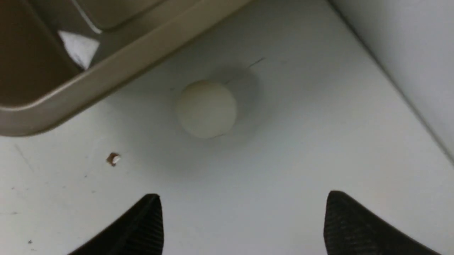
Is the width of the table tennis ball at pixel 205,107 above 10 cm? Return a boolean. False
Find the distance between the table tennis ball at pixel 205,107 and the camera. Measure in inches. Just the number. 9.2
